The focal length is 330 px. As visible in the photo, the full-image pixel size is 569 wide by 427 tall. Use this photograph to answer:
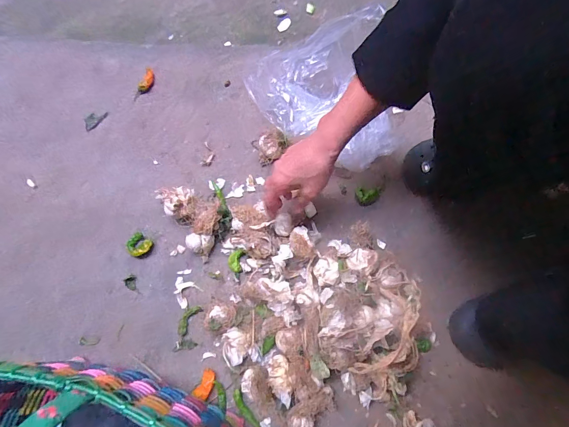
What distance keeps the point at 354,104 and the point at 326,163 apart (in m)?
0.08

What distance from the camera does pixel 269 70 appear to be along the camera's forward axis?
0.59 metres

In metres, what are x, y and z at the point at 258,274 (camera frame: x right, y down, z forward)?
(-0.043, 0.100, 0.543)

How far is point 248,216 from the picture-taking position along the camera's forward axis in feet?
1.77

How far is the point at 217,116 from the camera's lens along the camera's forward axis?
24.84 inches

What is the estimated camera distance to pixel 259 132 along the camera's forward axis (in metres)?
0.62

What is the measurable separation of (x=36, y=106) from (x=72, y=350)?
1.530ft

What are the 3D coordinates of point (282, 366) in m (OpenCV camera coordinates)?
(-0.003, 0.219, 0.473)

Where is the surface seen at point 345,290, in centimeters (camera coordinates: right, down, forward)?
(9.0, 11.3, 48.5)

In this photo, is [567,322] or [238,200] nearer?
[567,322]

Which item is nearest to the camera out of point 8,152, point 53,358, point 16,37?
point 53,358

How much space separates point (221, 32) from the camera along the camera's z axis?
29.18 inches

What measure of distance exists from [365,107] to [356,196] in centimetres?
21.6

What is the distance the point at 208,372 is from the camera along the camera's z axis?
0.50 m

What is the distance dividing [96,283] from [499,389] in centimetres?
64.5

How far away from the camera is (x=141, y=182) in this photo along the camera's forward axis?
0.60 meters

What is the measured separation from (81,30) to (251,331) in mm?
723

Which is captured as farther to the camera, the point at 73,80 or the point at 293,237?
the point at 73,80

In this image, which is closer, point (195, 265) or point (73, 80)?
point (195, 265)

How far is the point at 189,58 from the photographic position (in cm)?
67.9

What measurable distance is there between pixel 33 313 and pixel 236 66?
0.56 metres

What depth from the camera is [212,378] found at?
19.40 inches

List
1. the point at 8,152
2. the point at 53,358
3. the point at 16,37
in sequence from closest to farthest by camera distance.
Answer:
the point at 53,358, the point at 8,152, the point at 16,37
